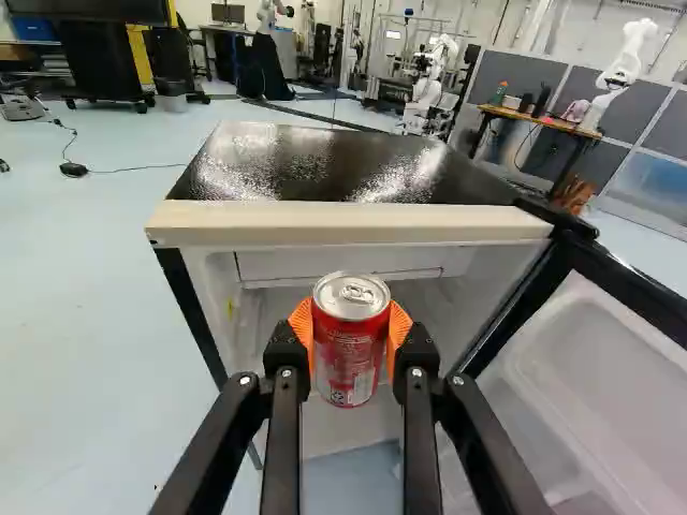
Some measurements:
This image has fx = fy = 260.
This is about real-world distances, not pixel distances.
The segment joining point column 543, row 30 and point column 184, row 445 has a length of 4.76 metres.
The camera is separated from point column 225, row 209 by 0.25 metres.
The distance from the camera to point column 585, row 211 is 2.68 metres.
